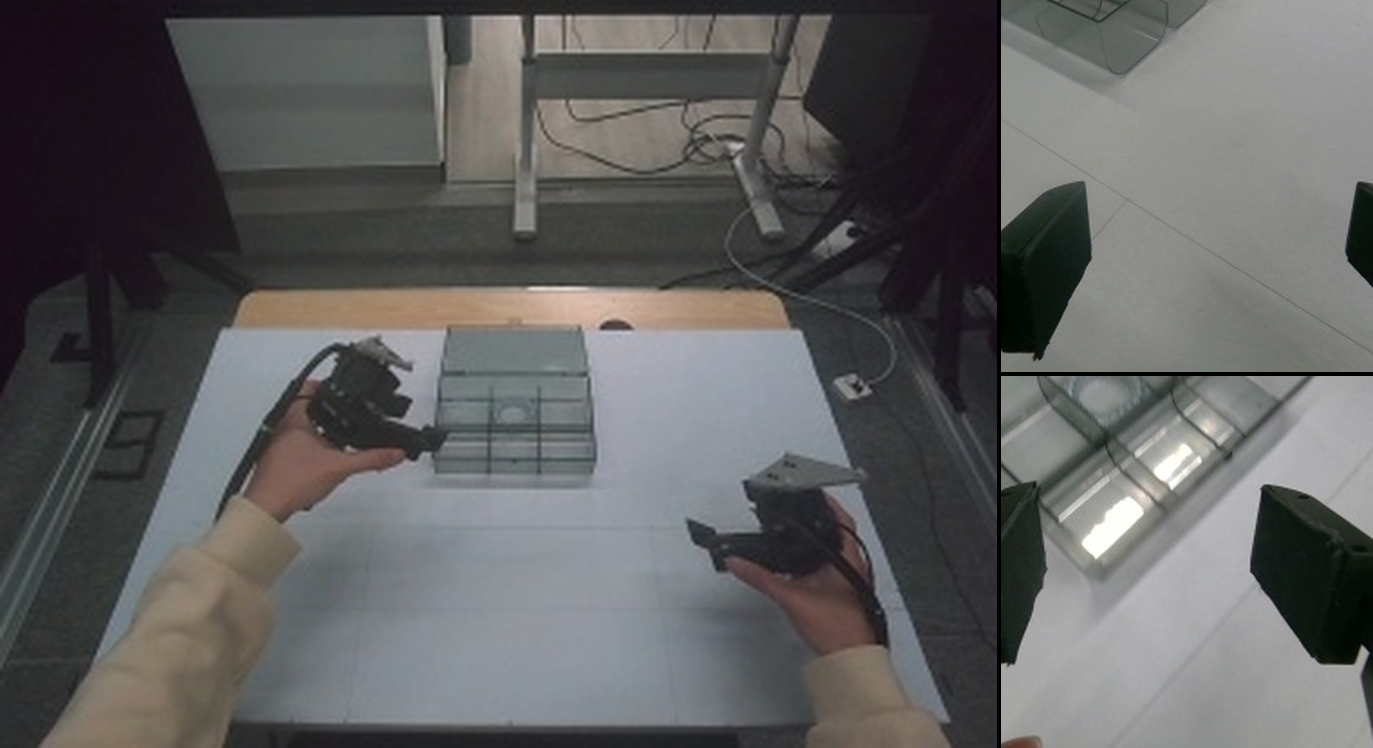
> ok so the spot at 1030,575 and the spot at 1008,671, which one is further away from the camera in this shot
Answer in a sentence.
Of the spot at 1030,575 and the spot at 1008,671, the one with the larger depth is the spot at 1008,671.
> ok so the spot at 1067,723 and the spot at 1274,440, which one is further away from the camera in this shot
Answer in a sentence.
Of the spot at 1067,723 and the spot at 1274,440, the one with the larger depth is the spot at 1274,440.
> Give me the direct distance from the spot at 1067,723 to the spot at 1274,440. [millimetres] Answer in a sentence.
A string stretched from the spot at 1067,723 to the spot at 1274,440 would measure 215 millimetres.
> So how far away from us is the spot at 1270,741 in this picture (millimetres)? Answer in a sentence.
From where the picture was taken, the spot at 1270,741 is about 217 millimetres away.
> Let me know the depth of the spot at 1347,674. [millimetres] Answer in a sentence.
Measured from the camera, the spot at 1347,674 is 238 millimetres away.
